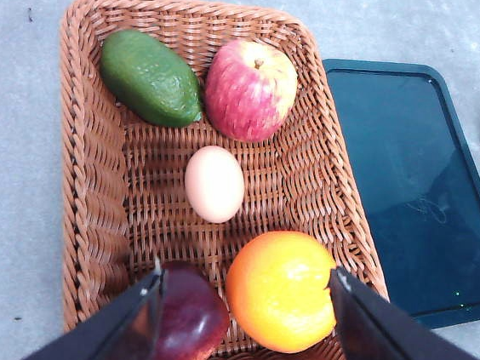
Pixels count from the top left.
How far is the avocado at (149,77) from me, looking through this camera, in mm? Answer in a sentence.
Measured from the camera, the avocado at (149,77) is 276 mm away.
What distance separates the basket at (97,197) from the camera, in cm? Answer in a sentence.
The basket at (97,197) sits 24.9 cm from the camera.
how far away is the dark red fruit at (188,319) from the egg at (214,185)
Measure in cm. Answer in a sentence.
The distance of the egg at (214,185) from the dark red fruit at (188,319) is about 9.4 cm.
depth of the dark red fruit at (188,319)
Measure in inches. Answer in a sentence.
Looking through the camera, the dark red fruit at (188,319) is about 8.5 in away.
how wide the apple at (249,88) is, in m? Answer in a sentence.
From the image, the width of the apple at (249,88) is estimated at 0.068 m.
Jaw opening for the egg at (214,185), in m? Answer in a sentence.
The egg at (214,185) measures 0.043 m across.
